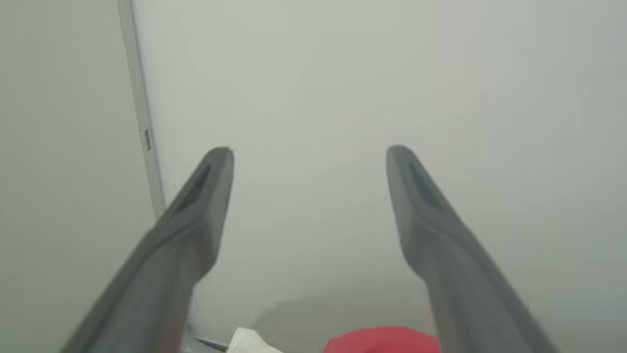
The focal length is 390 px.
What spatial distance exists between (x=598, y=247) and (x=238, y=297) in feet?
2.03

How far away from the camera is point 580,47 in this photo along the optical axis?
433 mm

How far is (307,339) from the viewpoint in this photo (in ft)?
1.40

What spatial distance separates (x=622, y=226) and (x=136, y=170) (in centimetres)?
75.2

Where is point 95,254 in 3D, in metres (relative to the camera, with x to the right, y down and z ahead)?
(-0.358, 0.127, 0.659)

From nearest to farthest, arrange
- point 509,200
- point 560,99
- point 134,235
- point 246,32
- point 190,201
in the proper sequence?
1. point 190,201
2. point 560,99
3. point 509,200
4. point 246,32
5. point 134,235

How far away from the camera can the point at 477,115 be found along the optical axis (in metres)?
0.51

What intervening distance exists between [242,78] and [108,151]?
0.25m

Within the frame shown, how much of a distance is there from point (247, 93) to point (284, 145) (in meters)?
0.11

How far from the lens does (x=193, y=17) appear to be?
626 mm

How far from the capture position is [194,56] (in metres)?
0.65

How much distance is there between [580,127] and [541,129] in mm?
44

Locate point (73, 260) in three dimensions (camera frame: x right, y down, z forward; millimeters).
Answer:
(-371, 129, 619)

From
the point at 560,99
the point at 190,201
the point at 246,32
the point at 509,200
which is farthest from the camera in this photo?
the point at 246,32

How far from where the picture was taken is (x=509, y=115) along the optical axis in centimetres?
49.1

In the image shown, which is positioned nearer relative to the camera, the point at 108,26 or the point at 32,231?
the point at 32,231

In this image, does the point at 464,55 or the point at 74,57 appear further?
the point at 74,57

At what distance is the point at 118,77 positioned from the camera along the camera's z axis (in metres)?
0.65

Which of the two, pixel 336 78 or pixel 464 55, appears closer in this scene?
pixel 464 55

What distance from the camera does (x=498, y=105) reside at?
1.616ft

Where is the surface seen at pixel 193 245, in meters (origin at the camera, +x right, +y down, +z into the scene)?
(-0.024, 0.014, 0.082)

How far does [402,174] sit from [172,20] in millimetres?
668

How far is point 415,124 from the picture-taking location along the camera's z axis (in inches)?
21.44
